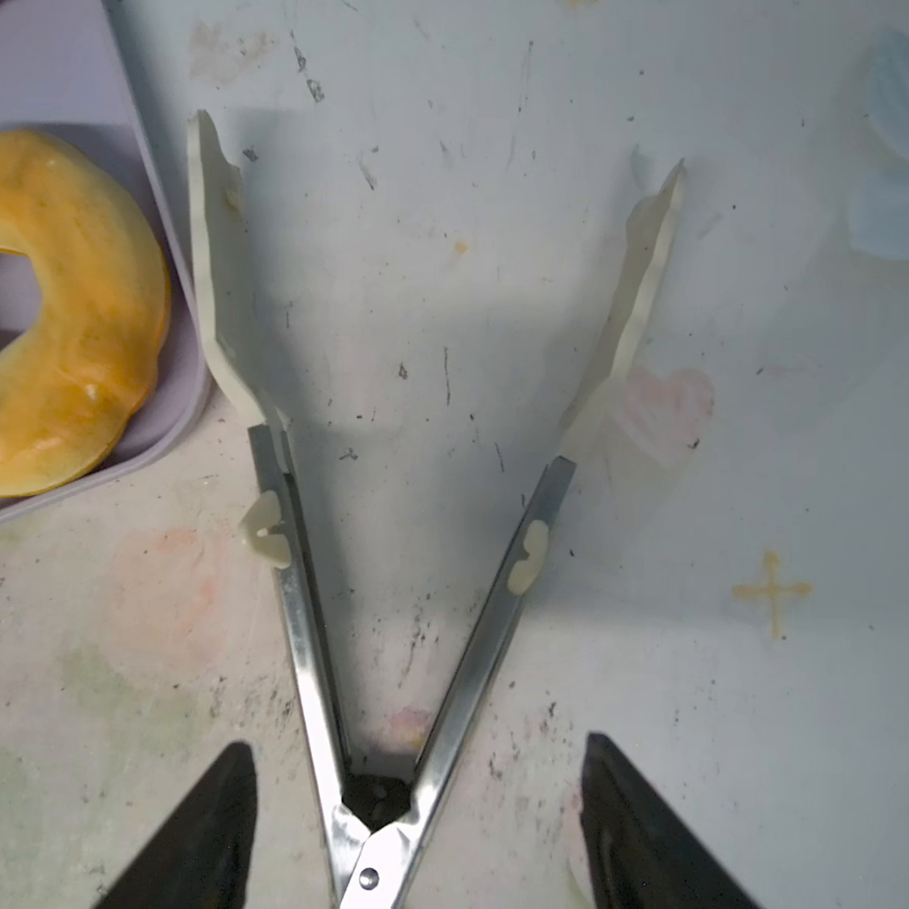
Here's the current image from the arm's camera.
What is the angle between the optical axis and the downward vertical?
approximately 9 deg

